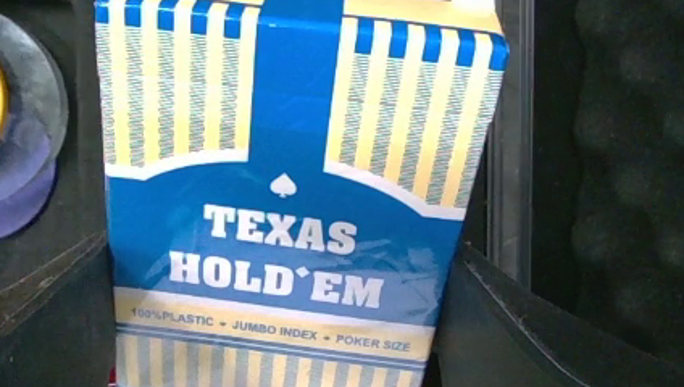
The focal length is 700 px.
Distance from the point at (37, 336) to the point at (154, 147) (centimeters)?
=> 4 cm
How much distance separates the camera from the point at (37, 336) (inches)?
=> 4 in
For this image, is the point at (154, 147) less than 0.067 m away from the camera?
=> No
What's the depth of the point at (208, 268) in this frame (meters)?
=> 0.13 m
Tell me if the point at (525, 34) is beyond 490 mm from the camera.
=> No
